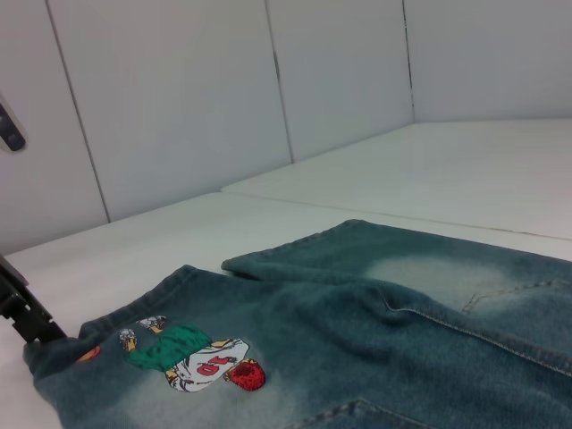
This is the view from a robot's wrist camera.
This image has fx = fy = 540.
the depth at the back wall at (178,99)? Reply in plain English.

From where the picture was taken, the back wall at (178,99) is about 953 mm away.

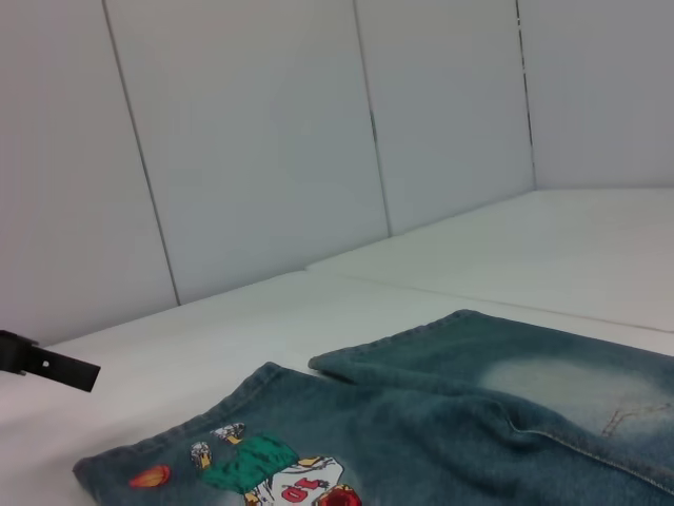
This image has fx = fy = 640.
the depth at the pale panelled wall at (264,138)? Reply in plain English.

From where the picture was taken, the pale panelled wall at (264,138) is about 975 mm away.

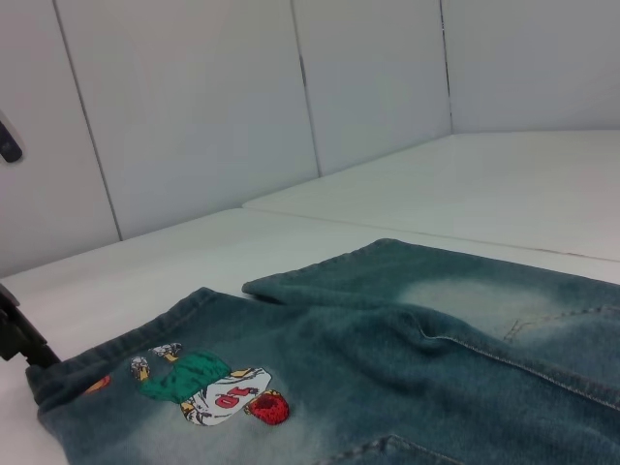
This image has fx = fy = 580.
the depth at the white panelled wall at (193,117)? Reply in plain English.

From where the picture was taken, the white panelled wall at (193,117) is about 953 mm away.

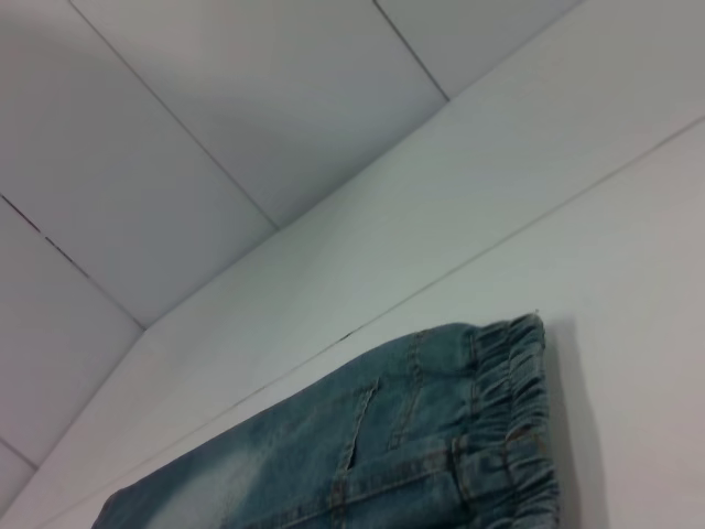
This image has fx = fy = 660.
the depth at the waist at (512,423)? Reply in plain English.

From where the picture was taken, the waist at (512,423) is about 307 mm away.

